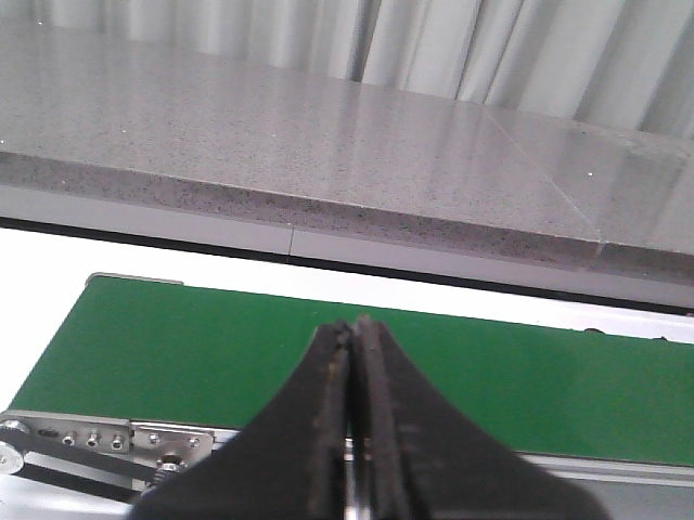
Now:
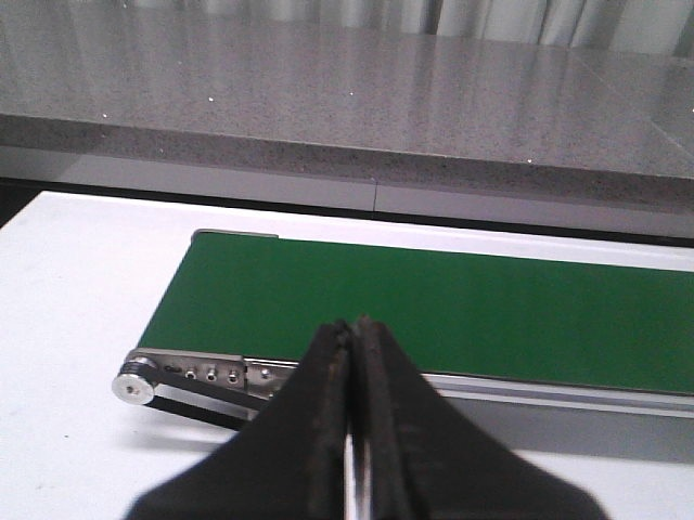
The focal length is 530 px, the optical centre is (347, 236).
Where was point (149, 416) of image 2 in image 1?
[17, 486]
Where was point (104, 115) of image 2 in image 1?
[2, 141]
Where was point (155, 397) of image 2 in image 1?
[25, 464]
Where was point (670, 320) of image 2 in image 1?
[561, 380]
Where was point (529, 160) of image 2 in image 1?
[441, 215]
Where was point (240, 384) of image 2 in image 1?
[124, 450]
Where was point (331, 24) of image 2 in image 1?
[258, 62]
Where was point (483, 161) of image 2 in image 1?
[397, 213]
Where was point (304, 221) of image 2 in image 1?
[215, 263]
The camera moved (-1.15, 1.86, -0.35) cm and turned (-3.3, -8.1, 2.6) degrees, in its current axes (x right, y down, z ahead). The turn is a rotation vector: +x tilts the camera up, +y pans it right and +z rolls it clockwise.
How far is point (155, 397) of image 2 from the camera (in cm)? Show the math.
Same point in image 1: (25, 464)
Lens distortion: small
Corrected for the turn = (25, 464) rotated by (3.3, 8.1, -2.6) degrees = (135, 426)
Shift in y = 426 − 397 = 29 px
Pixels from centre = 426 − 236 = 190 px
Depth = (focal length × move down − pixels from centre × move ahead) / shift = (530 × 1.86 − 190 × (-0.35)) / 29 = (985.8 − (-66.5)) / 29 = 1052.3 / 29 = 36.3 cm
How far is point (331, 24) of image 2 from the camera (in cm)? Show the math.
Same point in image 1: (258, 62)
Lens distortion: small
Corrected for the turn = (258, 62) rotated by (3.3, 8.1, -2.6) degrees = (324, 33)
Shift in y = 33 − 24 = 9 px, too small to triangulate
Estimated depth ≈ 118.7 cm
